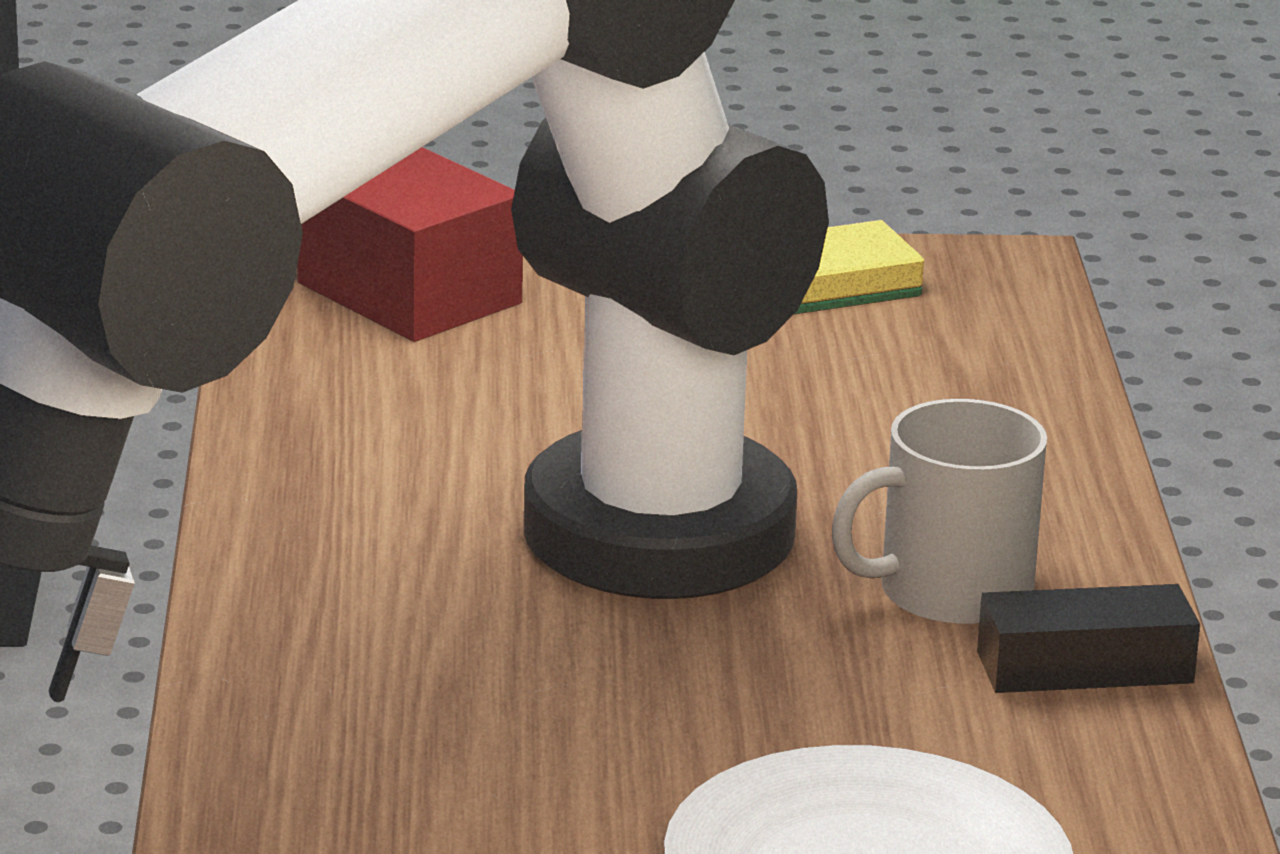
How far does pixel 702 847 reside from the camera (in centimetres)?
177.4

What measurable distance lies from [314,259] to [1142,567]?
1.816 feet

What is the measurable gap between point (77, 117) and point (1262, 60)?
3.292 meters

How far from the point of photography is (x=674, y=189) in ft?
6.286

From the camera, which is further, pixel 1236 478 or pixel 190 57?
pixel 190 57

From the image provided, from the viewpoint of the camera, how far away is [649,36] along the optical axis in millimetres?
1831

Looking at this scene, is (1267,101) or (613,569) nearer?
(613,569)

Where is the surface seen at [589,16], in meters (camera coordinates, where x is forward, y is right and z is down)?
(1.796, -0.023, -0.188)

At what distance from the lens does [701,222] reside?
6.254ft

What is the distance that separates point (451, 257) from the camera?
226.1cm

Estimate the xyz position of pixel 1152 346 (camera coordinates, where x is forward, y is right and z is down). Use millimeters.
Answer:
(4017, 525, -82)

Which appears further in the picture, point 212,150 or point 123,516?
point 123,516

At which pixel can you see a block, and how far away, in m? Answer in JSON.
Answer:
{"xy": [1088, 638], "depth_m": 1.922}

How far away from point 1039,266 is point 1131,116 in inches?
87.74

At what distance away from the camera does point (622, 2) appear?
5.937 feet

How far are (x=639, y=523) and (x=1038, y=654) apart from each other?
0.220 meters

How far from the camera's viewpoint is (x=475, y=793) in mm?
1833

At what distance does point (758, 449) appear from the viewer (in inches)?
81.88
